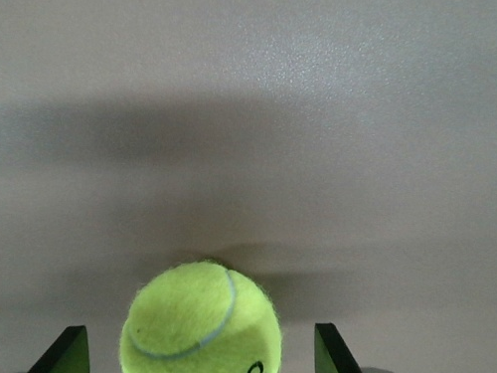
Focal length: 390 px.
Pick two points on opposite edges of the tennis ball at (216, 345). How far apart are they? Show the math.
Real size: about 6.5 cm
Edges: (119, 345), (280, 345)
Size in the image = 280 - 119 = 161 px
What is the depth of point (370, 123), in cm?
16.9
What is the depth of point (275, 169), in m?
0.17
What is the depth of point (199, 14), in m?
0.16
